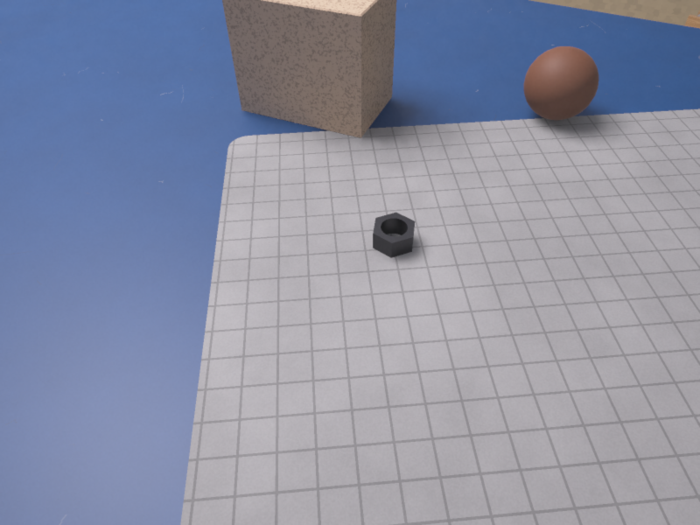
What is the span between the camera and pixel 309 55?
0.30m

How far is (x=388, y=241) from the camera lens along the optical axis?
249 mm

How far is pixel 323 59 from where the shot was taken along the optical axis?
29.9cm

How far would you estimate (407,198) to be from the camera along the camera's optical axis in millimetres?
286

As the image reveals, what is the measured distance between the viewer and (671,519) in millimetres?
173

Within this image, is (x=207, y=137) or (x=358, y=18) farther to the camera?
(x=207, y=137)

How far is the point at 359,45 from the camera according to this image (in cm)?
28.5

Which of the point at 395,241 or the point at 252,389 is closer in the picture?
the point at 252,389

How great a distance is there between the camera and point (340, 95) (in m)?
0.31

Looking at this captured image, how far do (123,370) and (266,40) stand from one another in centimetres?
19.8

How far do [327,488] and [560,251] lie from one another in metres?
0.16

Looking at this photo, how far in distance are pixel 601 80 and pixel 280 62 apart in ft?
0.74

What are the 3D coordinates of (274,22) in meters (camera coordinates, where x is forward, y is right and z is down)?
(0.296, -0.042, -0.133)

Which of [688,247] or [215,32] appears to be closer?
[688,247]

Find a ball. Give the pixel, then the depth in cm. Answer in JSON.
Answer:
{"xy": [561, 83], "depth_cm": 30.7}

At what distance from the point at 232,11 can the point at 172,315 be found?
179 mm

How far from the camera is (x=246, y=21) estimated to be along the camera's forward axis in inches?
11.92

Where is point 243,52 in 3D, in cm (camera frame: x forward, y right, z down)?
(31.8, -6.3, -12.5)
